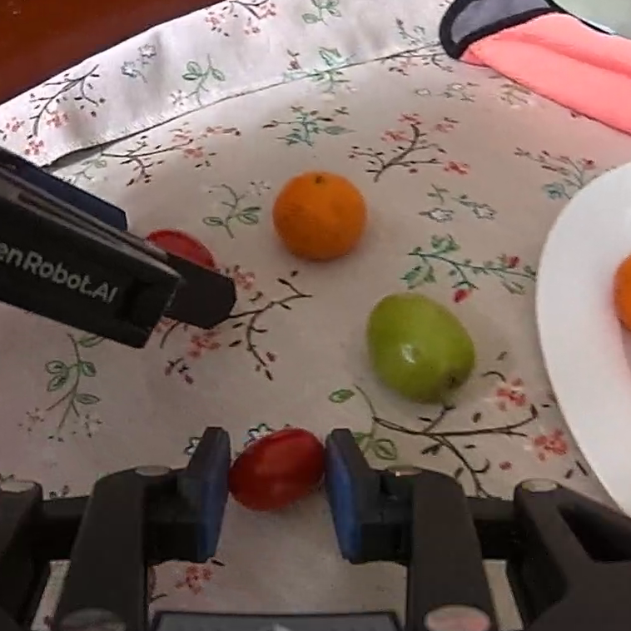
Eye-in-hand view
Input: Determine whether the green fruit at (423,352) is narrower than 0.7in. Yes or no?
Output: No.
